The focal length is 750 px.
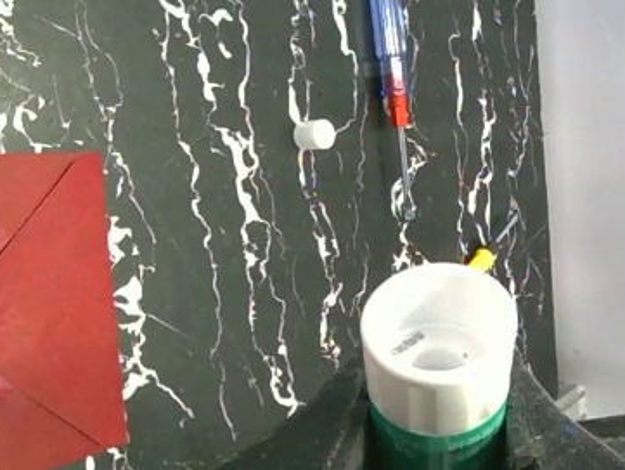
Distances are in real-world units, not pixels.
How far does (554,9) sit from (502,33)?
10.2 cm

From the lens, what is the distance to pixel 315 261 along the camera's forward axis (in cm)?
54.8

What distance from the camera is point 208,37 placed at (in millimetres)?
483

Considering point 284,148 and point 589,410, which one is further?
point 589,410

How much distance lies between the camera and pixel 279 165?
524 millimetres

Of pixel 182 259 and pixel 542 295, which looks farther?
pixel 542 295

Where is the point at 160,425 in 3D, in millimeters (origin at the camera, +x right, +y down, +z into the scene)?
(-88, 114, 464)

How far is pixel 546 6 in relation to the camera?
774 millimetres

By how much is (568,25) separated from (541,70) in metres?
0.055

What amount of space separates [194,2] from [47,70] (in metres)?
0.104

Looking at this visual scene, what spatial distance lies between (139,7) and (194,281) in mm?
161

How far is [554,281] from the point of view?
803 millimetres

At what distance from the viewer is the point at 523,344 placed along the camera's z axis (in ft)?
2.478

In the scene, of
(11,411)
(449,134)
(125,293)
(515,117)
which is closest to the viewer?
(11,411)

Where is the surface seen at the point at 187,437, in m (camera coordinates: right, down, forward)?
(-0.075, 0.126, 0.478)

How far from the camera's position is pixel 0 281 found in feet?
1.306

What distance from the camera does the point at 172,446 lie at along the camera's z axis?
471 mm

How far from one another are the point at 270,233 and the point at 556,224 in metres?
0.401

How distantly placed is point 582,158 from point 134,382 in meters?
0.538

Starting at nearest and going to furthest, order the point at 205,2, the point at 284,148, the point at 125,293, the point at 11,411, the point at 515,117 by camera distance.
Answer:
the point at 11,411, the point at 125,293, the point at 205,2, the point at 284,148, the point at 515,117

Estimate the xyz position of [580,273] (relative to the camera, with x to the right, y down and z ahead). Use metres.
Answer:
(0.300, 0.042, 0.801)

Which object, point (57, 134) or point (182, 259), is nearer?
point (57, 134)

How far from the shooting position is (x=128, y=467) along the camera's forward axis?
452 mm
